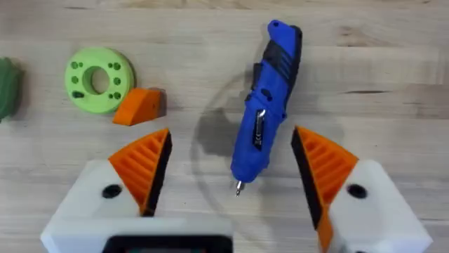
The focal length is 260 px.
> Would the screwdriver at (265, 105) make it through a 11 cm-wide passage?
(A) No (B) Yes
(B) Yes
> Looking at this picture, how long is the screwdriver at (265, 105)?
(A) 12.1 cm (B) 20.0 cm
(B) 20.0 cm
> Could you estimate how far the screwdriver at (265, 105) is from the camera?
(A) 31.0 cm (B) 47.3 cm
(A) 31.0 cm
